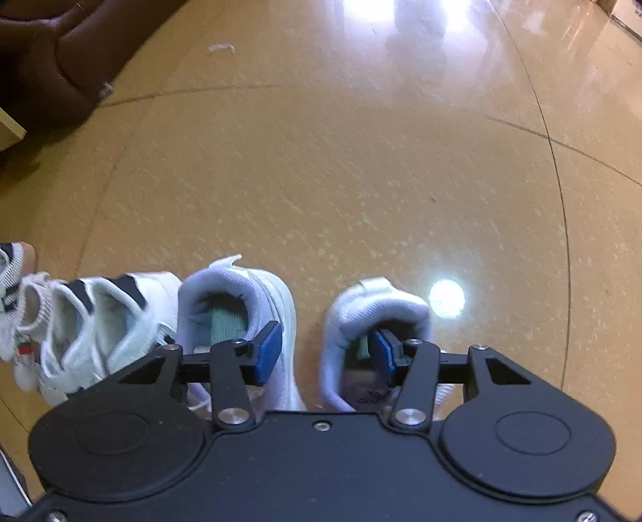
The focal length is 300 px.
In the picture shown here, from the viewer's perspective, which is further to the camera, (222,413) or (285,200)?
(285,200)

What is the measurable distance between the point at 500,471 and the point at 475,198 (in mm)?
215

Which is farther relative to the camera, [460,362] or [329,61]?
[329,61]

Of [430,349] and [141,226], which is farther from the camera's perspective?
[141,226]

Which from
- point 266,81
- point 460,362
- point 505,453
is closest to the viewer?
point 505,453

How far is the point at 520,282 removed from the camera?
193 mm

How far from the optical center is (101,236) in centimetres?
23.5

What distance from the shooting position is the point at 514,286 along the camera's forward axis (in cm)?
19.3

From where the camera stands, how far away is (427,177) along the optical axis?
22.0 cm

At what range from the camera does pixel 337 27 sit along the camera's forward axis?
0.287 meters

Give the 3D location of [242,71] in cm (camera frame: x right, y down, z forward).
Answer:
(-9.5, -21.6, 27.5)

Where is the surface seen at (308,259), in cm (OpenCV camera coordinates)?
(-1.3, -0.3, 21.1)

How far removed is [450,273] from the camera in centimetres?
20.0

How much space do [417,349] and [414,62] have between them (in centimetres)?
30.4

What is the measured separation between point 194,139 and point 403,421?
28.9 cm

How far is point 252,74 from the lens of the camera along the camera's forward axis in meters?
0.271

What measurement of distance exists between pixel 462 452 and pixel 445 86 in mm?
311

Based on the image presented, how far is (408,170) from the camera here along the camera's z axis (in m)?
0.223

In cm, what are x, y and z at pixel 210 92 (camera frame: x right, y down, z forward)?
(-12.8, -18.8, 27.0)

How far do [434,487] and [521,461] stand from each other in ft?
0.061

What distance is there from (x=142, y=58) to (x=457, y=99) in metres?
0.465

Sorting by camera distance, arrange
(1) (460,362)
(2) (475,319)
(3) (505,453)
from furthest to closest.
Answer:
(2) (475,319) > (1) (460,362) > (3) (505,453)

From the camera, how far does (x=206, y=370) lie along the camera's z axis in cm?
8.1
